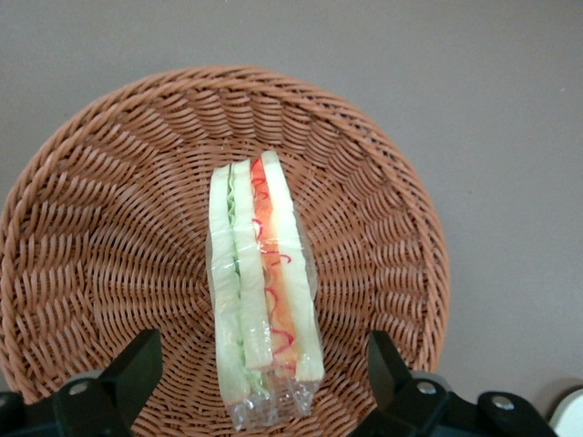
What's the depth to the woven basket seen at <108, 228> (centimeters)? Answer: 26.3 centimeters.
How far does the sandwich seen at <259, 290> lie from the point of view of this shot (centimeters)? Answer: 16.5 centimeters.
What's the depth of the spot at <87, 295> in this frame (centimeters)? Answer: 26.4 centimeters.
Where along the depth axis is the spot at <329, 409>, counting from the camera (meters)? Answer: 0.263 meters.
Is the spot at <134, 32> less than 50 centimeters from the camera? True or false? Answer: True.
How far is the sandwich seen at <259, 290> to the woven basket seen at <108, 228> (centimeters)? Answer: 15.9 centimeters.
